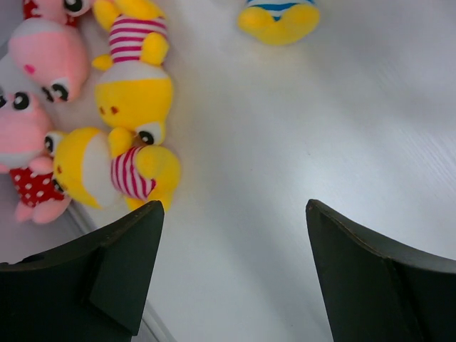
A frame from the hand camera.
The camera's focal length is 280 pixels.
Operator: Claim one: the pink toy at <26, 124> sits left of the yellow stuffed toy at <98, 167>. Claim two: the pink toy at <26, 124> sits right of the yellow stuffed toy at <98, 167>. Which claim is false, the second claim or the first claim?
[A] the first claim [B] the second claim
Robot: B
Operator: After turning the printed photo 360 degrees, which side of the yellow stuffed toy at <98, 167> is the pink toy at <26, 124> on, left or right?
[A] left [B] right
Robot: A
